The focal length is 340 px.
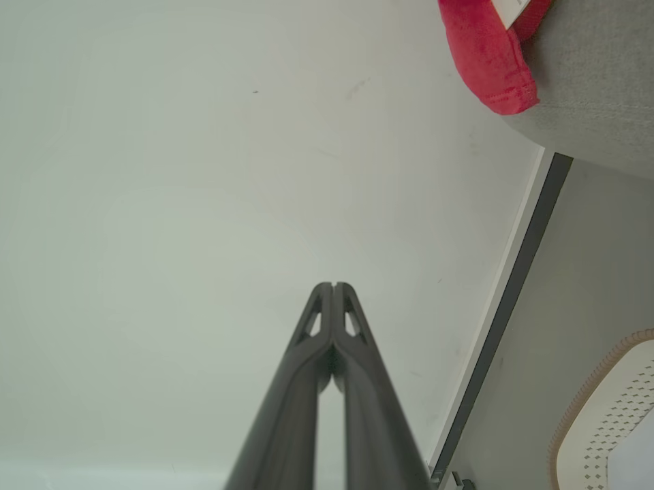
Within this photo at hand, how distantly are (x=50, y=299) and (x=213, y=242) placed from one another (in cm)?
40.0

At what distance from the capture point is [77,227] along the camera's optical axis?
0.664 meters

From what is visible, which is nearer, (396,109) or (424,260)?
(396,109)

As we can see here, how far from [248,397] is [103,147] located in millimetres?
637

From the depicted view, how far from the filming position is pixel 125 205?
65.0 cm

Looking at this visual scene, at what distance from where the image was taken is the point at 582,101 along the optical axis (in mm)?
222

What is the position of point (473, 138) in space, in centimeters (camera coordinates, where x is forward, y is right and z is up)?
(60.4, 26.2, 19.2)

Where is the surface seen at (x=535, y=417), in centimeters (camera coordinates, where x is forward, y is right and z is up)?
(65.8, 44.6, -36.8)

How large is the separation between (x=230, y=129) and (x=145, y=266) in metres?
0.336

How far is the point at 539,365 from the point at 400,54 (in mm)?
671

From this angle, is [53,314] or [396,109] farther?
[53,314]

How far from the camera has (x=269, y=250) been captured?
68.3 centimetres

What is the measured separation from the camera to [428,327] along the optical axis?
2.460 feet

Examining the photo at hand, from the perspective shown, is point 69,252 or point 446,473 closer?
point 69,252

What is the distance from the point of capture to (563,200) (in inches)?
25.86

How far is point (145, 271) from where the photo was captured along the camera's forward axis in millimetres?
700

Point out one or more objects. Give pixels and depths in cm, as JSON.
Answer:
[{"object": "seat", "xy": [652, 96], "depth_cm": 17.0}]

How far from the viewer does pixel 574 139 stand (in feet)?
0.859
